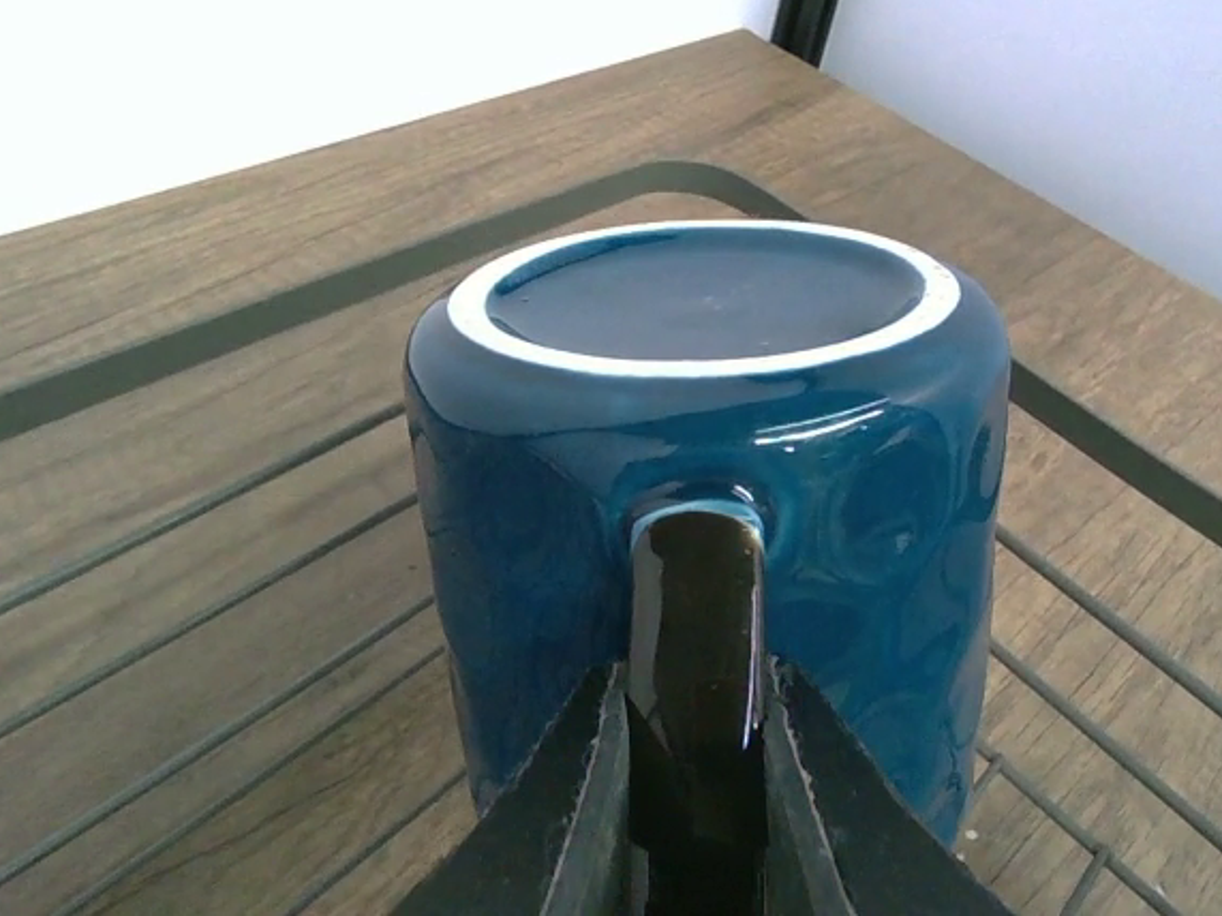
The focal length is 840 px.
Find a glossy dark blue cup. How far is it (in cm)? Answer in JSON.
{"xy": [795, 379], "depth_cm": 9.1}
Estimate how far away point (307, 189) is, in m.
0.374
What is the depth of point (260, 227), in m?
0.352
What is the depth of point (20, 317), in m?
0.297
